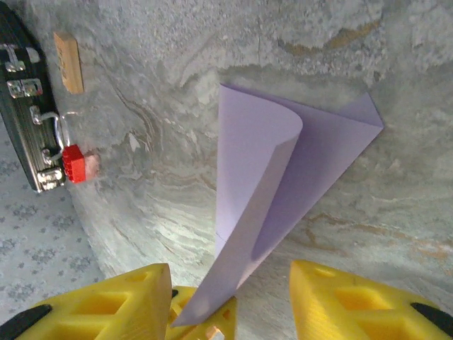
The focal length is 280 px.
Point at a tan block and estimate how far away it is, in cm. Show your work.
Pixel: (69, 61)
Opposite edges: (64, 33), (75, 93)
Span in the image = √((75 - 64)² + (93 - 33)²) = 61 px
True span ≈ 6.4 cm
Distance = focal length × true span / span in the image = 280 × 6.4 / 61 = 29.4 cm
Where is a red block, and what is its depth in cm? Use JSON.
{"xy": [73, 163], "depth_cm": 43.5}
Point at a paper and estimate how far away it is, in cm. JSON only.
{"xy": [254, 163], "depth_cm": 14.7}
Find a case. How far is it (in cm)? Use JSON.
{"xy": [21, 105], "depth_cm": 43.2}
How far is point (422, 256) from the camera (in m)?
0.10
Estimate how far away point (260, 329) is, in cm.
20.0
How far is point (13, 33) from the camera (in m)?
0.41
